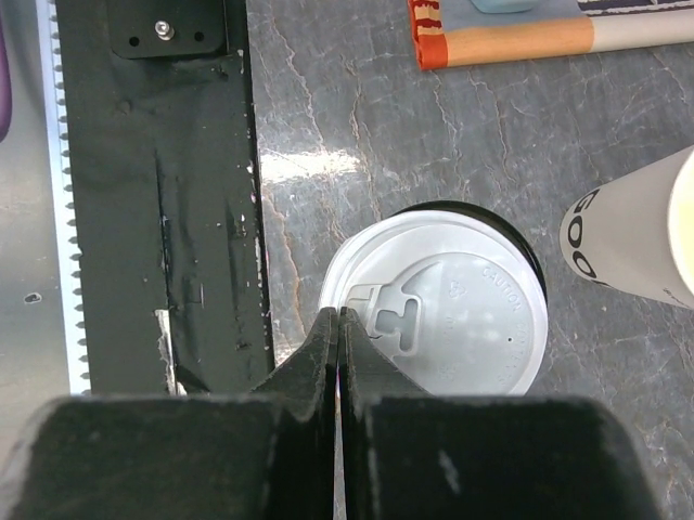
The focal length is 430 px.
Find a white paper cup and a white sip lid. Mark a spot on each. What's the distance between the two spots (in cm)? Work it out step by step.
White paper cup: pixel (627, 233), depth ≈ 19.7 cm
White sip lid: pixel (447, 297), depth ≈ 15.6 cm
Difference in the image plane ≈ 9.9 cm
Depth difference = 19.7 − 15.6 = 4.1 cm
Straight-line distance = √(difference in the image plane² + depth difference²) = √(9.9² + 4.1²) = 10.7 cm
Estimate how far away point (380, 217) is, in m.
0.27
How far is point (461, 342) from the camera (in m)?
0.16
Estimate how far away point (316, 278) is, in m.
0.27
